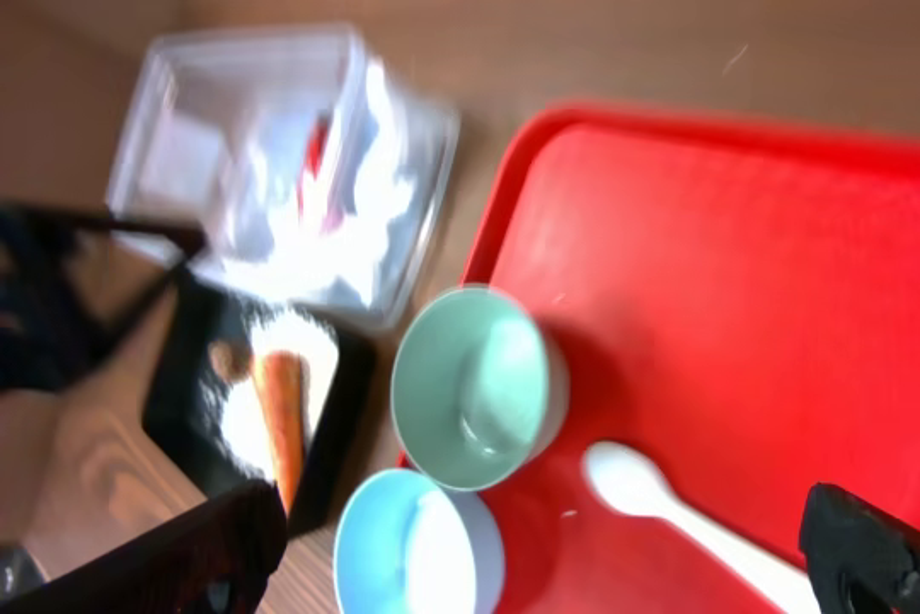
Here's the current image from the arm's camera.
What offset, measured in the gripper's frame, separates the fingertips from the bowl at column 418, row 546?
8.5 cm to the left, then 23.9 cm down, then 20.5 cm forward
